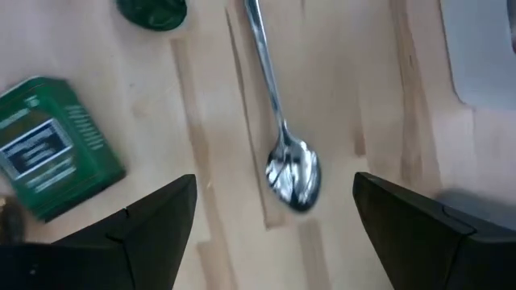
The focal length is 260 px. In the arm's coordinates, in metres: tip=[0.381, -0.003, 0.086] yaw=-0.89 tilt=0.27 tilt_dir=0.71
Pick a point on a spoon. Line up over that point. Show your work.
Spoon: at (284, 153)
Where the gripper would land: (272, 158)
Offset right in the image ≈ 0.009 m
Offset up in the image ≈ 0.003 m
Image right, in the arm's axes = (cos(yaw), sin(yaw)) = (cos(-0.89), sin(-0.89)) = (0.629, -0.777)
Image up, in the arm's axes = (-sin(yaw), cos(yaw)) = (0.777, 0.629)
Move = offset right × image right + offset up × image up = 0.009 × (0.629, -0.777) + 0.003 × (0.777, 0.629) = (0.008, -0.005) m
New position = tip + move = (0.381, -0.003) + (0.008, -0.005) = (0.389, -0.008) m
Length of the move = √(0.008² + (-0.005)²) = 0.009 m
Lined up before moving (within 0.02 m)? 0.009 < 0.02, so yes
